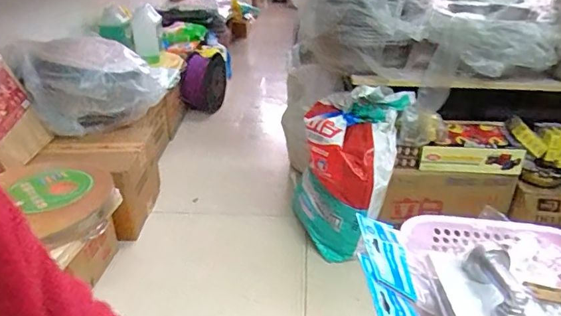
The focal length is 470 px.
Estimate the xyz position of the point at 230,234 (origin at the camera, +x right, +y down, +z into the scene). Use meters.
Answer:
(-0.166, 0.257, 1.565)

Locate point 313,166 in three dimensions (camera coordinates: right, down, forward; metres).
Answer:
(0.097, 0.024, 1.349)

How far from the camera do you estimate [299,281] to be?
136.0cm

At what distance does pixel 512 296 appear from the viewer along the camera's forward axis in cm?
42.1

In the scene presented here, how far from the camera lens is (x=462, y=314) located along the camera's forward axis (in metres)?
0.451

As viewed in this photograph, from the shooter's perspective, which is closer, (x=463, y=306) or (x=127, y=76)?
(x=463, y=306)

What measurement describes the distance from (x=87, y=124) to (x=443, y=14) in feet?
3.748

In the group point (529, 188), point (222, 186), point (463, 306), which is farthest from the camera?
point (222, 186)

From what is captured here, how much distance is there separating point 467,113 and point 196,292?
1.002 metres

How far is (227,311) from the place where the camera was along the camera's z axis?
1.286 metres

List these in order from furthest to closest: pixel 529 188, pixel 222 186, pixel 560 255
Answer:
1. pixel 222 186
2. pixel 529 188
3. pixel 560 255

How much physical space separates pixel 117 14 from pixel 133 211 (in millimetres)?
1051

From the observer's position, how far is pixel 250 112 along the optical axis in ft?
8.580

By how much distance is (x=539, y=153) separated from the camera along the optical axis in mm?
1444

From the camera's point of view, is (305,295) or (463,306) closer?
(463,306)

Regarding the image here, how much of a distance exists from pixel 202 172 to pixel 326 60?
35.97 inches

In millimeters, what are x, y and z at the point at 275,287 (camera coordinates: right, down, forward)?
(-13, 376, 1345)

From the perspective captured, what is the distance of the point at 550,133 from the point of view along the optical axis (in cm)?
142.4

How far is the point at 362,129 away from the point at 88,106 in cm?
85.2

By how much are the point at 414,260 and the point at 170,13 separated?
2548 millimetres

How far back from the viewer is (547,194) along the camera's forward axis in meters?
1.403

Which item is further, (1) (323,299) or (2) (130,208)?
(2) (130,208)

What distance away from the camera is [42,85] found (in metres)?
1.466
